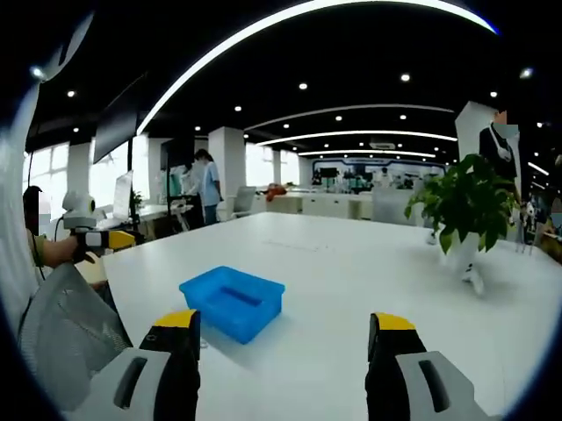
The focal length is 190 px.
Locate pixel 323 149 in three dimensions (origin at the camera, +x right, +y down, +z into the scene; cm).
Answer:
(124.8, -232.6, 531.8)

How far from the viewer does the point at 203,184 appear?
2.256 meters

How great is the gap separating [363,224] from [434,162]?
17.599 feet

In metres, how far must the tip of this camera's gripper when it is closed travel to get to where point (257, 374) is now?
0.144

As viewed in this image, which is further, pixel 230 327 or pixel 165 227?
pixel 165 227

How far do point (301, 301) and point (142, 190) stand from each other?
4314 millimetres

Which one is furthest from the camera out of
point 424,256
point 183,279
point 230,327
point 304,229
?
point 304,229

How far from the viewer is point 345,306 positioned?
316 millimetres

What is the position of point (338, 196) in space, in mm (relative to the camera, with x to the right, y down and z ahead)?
(843, -422, 2723)

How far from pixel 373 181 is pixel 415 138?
6.582 feet

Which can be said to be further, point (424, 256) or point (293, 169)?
point (293, 169)

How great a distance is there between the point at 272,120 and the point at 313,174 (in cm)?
229.5

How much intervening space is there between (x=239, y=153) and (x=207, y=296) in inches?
166.37

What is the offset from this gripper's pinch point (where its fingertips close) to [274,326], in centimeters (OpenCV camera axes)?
(-1.9, 10.7, 14.8)

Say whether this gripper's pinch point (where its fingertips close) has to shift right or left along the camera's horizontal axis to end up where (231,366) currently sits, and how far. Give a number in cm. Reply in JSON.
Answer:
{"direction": "left", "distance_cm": 7.4}

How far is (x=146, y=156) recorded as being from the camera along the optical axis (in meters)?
3.112

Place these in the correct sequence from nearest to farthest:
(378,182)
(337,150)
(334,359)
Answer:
1. (334,359)
2. (378,182)
3. (337,150)

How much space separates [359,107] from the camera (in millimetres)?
2960

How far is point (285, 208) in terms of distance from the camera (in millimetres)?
3227

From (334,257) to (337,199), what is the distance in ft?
7.390

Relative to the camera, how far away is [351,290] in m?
0.367

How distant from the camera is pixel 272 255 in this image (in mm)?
578

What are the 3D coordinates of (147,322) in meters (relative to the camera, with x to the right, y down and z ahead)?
(-0.252, 0.181, 0.238)

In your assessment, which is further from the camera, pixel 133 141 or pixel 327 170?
pixel 327 170

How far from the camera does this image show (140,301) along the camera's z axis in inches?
11.55

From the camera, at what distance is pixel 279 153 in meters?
5.292

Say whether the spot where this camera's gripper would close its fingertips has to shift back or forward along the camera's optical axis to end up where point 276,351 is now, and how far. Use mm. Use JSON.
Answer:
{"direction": "forward", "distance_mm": 95}
